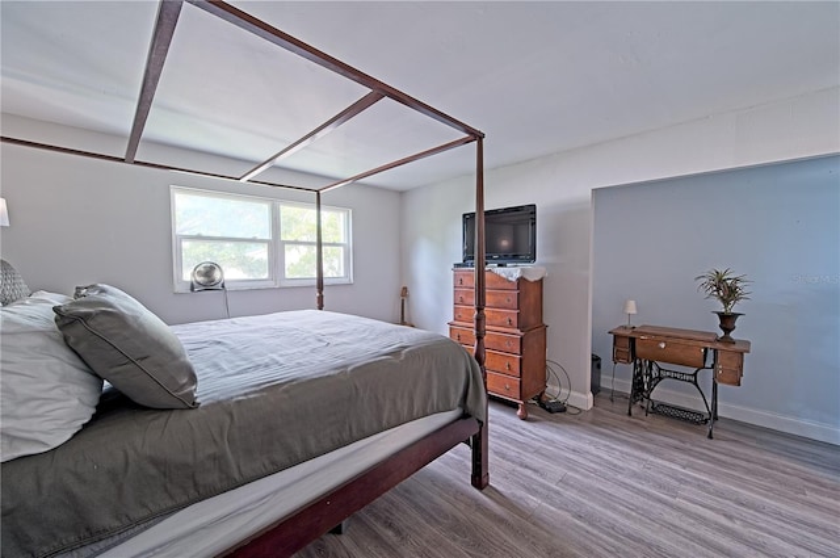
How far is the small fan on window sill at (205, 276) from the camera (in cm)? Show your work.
Endpoints: (190, 276), (224, 276)
True span: about 31.7 cm
Apparent span = 224 - 190 = 34 px
Focal length: about 340 px
Distance from the camera = focal length * true span / apparent span = 340 * 31.7 / 34 = 317.0 cm
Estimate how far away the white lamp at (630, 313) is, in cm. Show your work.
Endpoints: (630, 299), (630, 329)
True span: about 26.9 cm
Apparent span = 329 - 299 = 30 px
Distance from the camera = focal length * true span / apparent span = 340 * 26.9 / 30 = 304.9 cm
